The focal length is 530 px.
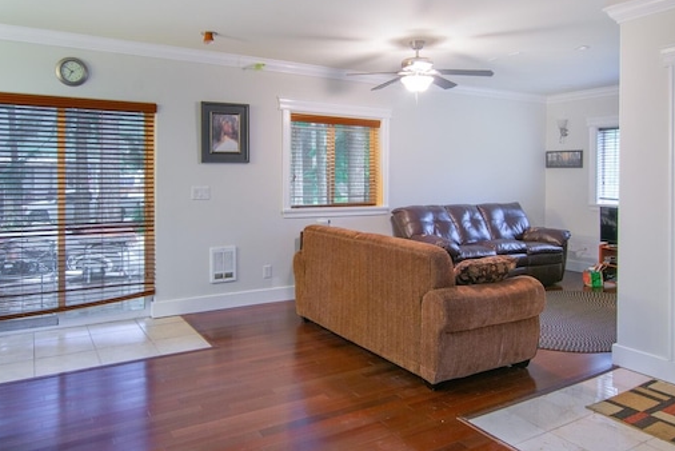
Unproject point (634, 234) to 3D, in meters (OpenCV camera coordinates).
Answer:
(1.97, 0.06, 3.53)

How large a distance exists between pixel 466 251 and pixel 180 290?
3.08 m

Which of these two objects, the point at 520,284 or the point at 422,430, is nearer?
the point at 422,430

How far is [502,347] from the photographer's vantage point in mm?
3326

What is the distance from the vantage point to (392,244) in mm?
3459

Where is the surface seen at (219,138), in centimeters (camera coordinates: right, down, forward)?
(-115, -85, 512)

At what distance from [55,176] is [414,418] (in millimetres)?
3529

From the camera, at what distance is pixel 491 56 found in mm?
5215

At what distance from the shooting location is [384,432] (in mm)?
2620

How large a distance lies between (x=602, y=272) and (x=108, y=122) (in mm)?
5564

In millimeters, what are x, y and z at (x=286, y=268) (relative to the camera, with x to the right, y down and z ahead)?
(-553, 467, 5612)

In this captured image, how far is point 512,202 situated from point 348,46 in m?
3.83

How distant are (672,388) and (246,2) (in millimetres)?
3693

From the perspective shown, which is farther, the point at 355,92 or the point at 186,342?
the point at 355,92

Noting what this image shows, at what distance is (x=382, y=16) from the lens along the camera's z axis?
3935 millimetres

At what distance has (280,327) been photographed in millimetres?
4549

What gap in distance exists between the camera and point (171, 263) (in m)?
4.94

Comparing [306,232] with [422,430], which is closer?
[422,430]

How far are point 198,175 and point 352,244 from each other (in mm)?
1961

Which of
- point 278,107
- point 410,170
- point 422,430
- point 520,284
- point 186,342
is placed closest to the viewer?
point 422,430

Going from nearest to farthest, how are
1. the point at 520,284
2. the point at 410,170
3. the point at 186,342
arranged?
the point at 520,284, the point at 186,342, the point at 410,170

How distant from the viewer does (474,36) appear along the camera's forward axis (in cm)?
449

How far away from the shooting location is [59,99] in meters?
4.38
